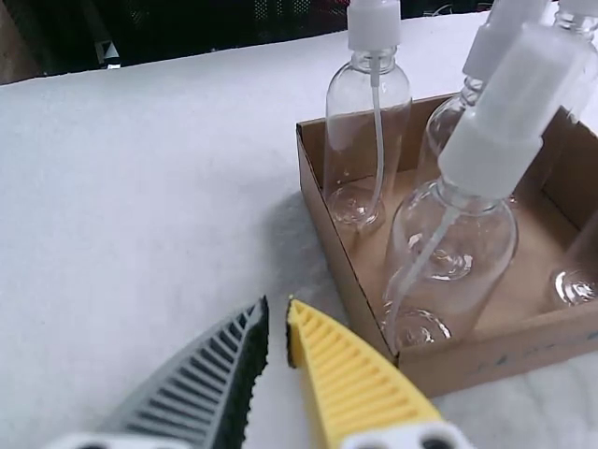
Out of the point at (127,285) and the point at (460,386), which is closer in?
The point at (460,386).

What distance separates the point at (132,256) from the camera?
Around 27.2 cm.

I need to know: is the capped bottle at (448,270) nearer the camera than the point at (167,121) is?
Yes.

